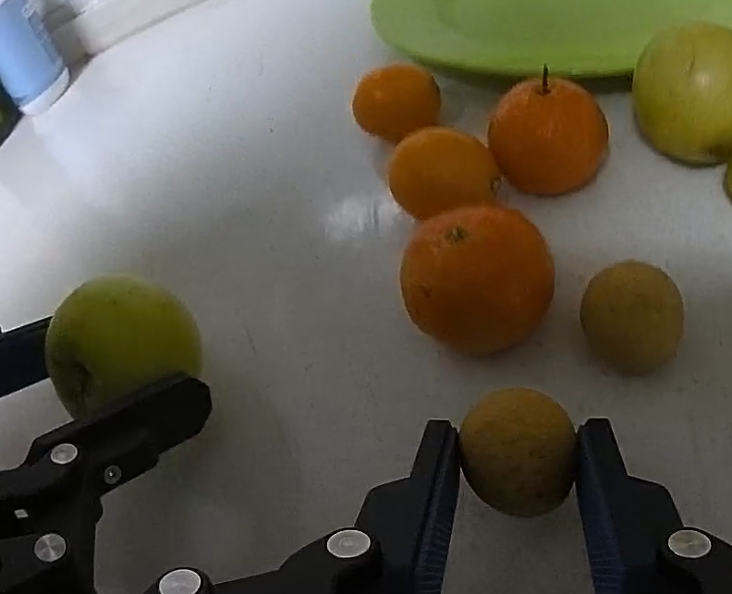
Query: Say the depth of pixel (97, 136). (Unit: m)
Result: ~0.350 m
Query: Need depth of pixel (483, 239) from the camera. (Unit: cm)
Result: ~14.1 cm
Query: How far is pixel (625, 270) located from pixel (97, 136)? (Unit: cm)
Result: ~34.9 cm
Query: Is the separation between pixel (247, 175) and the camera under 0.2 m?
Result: no
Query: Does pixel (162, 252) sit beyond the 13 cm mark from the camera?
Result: yes
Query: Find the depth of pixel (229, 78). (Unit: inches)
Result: ~12.8 in
